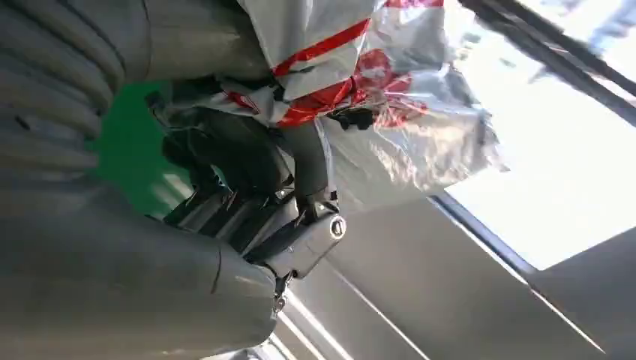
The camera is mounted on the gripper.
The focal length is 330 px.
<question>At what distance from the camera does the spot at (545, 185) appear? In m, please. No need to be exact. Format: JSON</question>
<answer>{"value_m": 2.0}</answer>
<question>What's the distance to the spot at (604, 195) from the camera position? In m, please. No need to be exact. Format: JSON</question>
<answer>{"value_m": 1.9}</answer>
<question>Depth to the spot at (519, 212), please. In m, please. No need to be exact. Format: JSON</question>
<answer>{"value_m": 2.0}</answer>
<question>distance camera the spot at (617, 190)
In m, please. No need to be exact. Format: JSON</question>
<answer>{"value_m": 1.9}</answer>
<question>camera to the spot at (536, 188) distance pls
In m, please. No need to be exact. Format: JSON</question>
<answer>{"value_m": 2.0}</answer>
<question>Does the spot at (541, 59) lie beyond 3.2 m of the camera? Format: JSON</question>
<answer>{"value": false}</answer>
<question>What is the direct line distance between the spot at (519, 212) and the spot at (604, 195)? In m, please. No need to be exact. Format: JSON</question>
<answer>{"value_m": 0.4}</answer>
